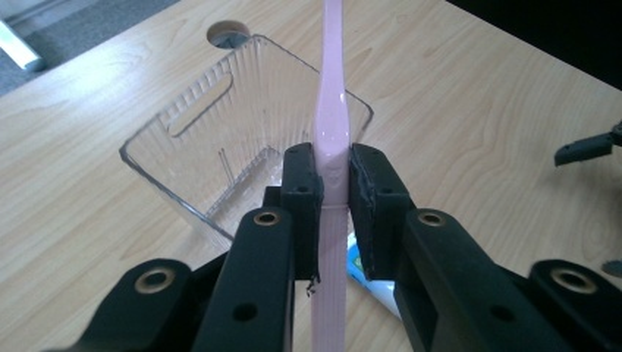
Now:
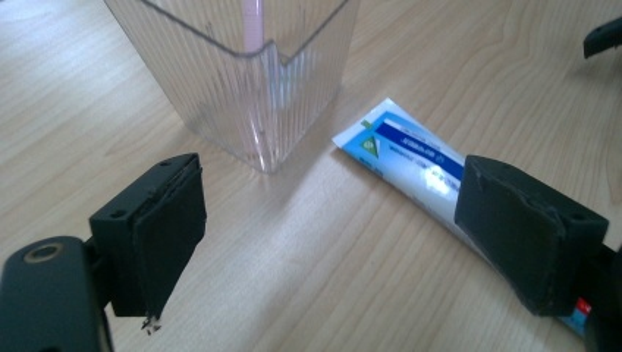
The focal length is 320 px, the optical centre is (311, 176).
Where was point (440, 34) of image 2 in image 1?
[428, 137]
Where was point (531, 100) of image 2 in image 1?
[505, 209]
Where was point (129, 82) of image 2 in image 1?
[142, 181]
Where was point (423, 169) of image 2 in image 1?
hidden
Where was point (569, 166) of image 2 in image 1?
hidden
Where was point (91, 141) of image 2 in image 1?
[107, 244]
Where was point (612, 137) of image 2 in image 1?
[571, 249]
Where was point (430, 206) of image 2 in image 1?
hidden
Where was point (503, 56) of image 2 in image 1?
[483, 162]
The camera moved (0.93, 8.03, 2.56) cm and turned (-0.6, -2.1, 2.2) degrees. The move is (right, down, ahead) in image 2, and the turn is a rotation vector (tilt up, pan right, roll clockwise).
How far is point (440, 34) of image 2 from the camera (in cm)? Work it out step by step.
Same point in image 1: (428, 137)
Lens distortion: small
With the camera's turn undone = (428, 137) rotated by (0.6, 2.1, -2.2) degrees = (440, 128)
Shift in y = 128 − 34 = 94 px
Pixels from centre = 128 − 176 = -48 px
Depth = (focal length × move down − pixels from centre × move ahead) / shift = (320 × 8.03 − (-48) × 2.56) / 94 = (2569.6 − (-122.88)) / 94 = 2692.48 / 94 = 28.6 cm
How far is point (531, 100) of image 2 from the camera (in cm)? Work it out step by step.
Same point in image 1: (505, 209)
Lens distortion: small
With the camera's turn undone = (505, 209) rotated by (0.6, 2.1, -2.2) degrees = (522, 198)
Shift in y = 198 − 100 = 98 px
Pixels from centre = 198 − 176 = 22 px
Depth = (focal length × move down − pixels from centre × move ahead) / shift = (320 × 8.03 − 22 × 2.56) / 98 = (2569.6 − 56.32) / 98 = 2513.28 / 98 = 25.6 cm
